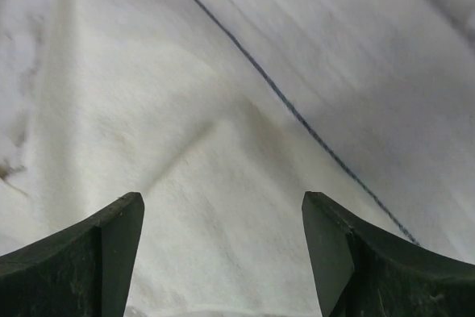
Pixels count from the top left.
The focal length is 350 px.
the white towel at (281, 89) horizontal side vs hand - Right.
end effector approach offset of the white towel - 6.3 cm.
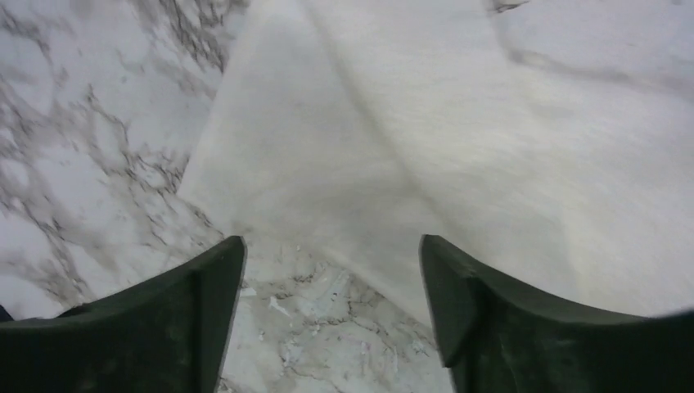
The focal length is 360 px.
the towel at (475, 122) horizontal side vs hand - Right.
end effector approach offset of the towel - 8.7 cm.
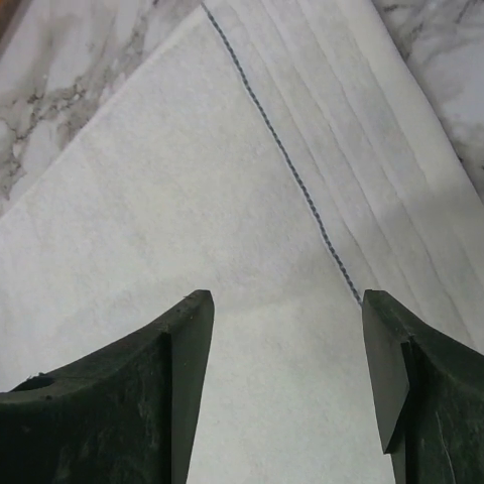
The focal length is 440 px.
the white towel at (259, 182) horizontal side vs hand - Left.
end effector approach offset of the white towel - 9.0 cm.
